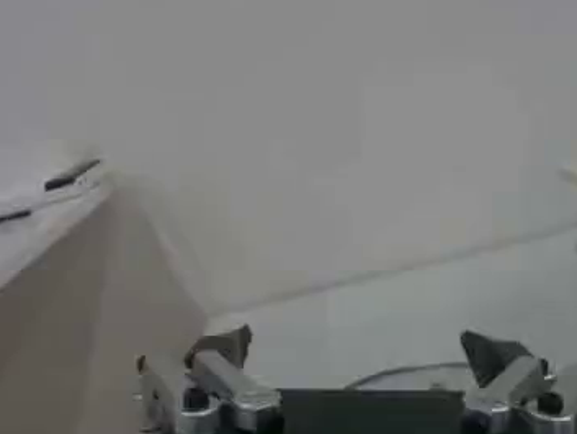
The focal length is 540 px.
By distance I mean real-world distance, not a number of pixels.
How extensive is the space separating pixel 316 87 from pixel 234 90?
0.094 m

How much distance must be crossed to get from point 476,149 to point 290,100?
0.225 metres

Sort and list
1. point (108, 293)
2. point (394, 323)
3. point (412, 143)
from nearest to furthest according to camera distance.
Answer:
point (394, 323)
point (412, 143)
point (108, 293)

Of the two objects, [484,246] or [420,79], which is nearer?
[420,79]

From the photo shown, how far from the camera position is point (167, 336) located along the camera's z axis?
2.473ft

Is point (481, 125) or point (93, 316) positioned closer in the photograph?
point (481, 125)

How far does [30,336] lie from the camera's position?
0.770 m

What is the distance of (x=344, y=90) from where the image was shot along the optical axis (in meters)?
0.611

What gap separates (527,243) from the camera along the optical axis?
63.6 cm

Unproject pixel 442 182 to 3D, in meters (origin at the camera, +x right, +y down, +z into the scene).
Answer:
(0.185, -0.041, 0.634)

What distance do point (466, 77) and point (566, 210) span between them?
20.5 cm

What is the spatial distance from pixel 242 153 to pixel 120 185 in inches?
6.29

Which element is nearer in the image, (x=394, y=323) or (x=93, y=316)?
(x=394, y=323)

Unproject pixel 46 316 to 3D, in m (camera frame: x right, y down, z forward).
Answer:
(-0.324, 0.134, 0.757)

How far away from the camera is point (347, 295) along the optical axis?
0.660m

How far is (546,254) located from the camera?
23.50 inches

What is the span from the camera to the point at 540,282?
0.555 m

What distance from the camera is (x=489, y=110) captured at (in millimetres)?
600

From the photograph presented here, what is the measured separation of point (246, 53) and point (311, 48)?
74mm

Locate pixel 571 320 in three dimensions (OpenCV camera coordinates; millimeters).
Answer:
(265, 96, 485)

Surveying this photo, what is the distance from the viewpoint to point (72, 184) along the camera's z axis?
60.4 cm

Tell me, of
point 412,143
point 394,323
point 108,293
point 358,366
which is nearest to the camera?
point 358,366

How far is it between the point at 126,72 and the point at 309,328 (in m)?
0.361
